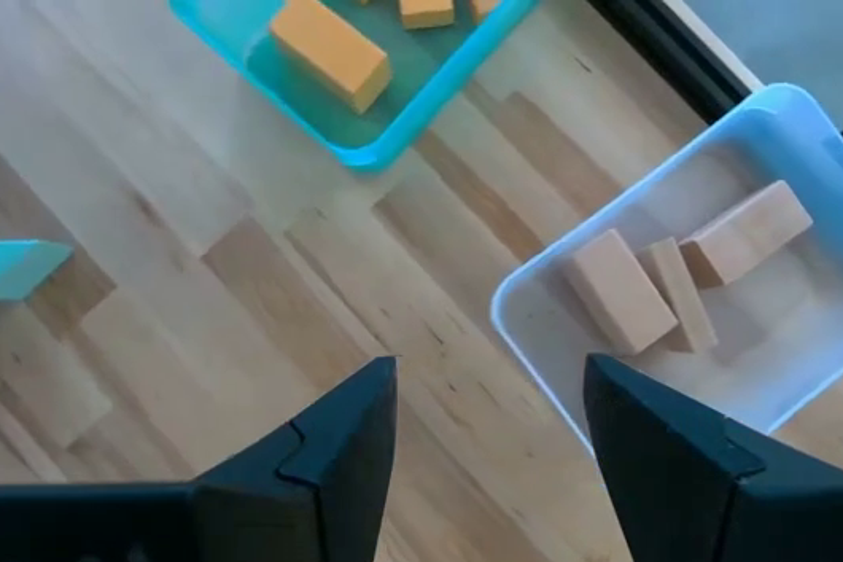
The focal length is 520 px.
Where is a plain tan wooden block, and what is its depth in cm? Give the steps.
Location: (767, 220)
Opposite edges: (692, 272), (795, 201)
Size in the image = sqrt((795 - 692)^2 + (272 - 201)^2) = 125 px
Actual size ≈ 6.5 cm
Depth = focal length * actual size / size in the image = 520 * 6.5 / 125 = 27.0 cm
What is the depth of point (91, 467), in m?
0.282
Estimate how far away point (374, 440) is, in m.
0.083
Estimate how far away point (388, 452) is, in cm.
9.4
